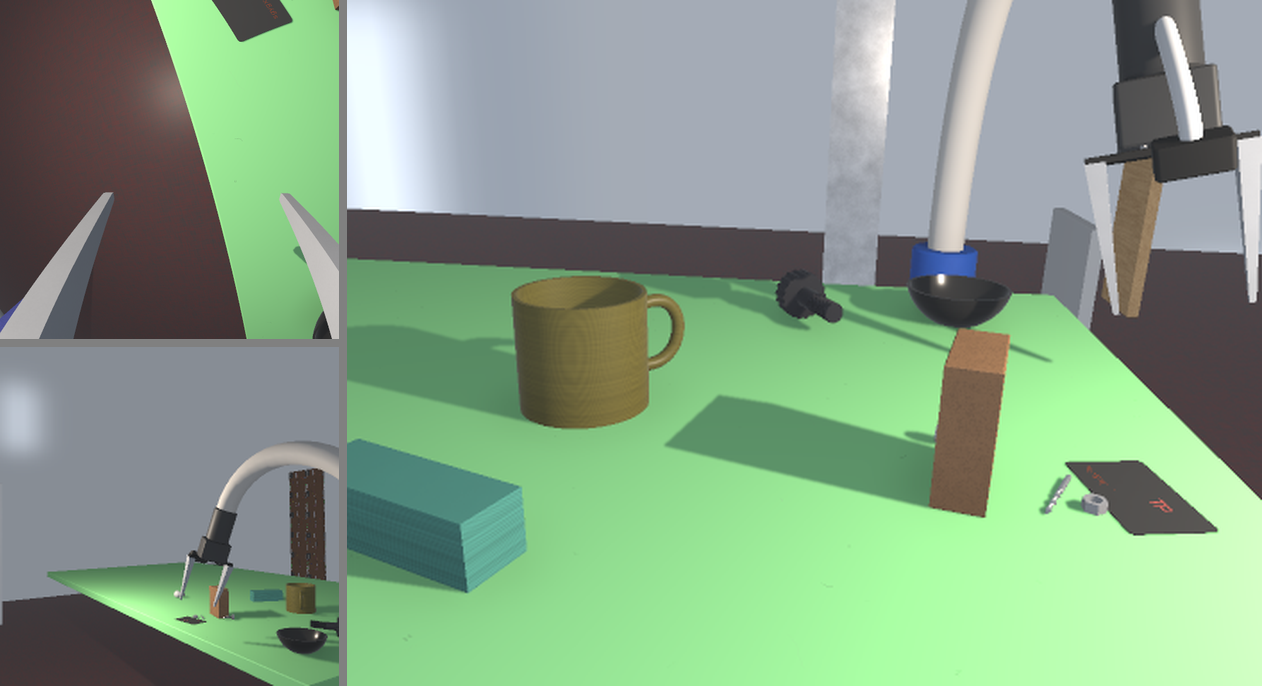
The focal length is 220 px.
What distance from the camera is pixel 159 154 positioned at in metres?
0.934

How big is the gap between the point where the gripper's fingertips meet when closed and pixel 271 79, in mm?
118

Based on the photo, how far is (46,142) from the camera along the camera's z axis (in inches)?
43.96

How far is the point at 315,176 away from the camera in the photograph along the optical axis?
159 millimetres

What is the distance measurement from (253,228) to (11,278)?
2768mm

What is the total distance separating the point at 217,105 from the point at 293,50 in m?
0.082

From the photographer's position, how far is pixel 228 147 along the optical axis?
0.578 feet

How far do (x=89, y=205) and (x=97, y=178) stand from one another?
18.2 cm

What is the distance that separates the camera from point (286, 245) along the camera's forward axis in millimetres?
181

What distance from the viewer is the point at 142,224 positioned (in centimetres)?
104.8

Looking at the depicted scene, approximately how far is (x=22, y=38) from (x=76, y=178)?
1010 mm

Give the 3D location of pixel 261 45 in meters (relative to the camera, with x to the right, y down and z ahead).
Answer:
(0.074, -0.101, 0.147)

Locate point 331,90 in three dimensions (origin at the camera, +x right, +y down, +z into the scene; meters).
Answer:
(0.134, -0.066, 0.138)

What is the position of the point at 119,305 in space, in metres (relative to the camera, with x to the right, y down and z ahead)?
(-0.359, 0.957, 1.299)

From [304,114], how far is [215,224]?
84.6cm

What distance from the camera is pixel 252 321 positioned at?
0.215 m

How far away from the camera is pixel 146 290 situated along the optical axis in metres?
1.170

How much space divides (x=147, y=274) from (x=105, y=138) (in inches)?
30.24

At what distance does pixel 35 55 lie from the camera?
100.8cm
